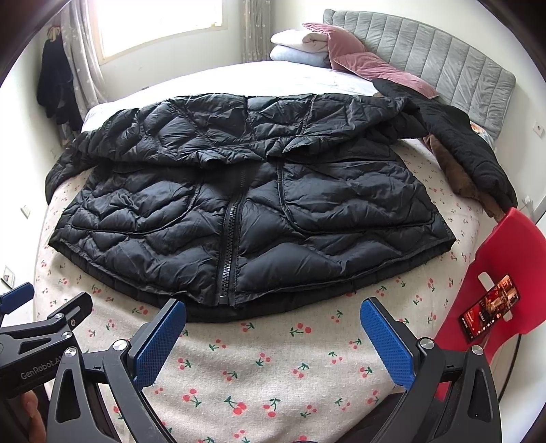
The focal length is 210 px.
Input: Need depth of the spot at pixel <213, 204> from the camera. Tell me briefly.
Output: Around 22.7 cm.
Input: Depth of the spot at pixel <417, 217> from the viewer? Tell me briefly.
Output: It's 22.1 cm away.
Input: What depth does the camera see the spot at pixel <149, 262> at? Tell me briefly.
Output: Its depth is about 17.7 cm.
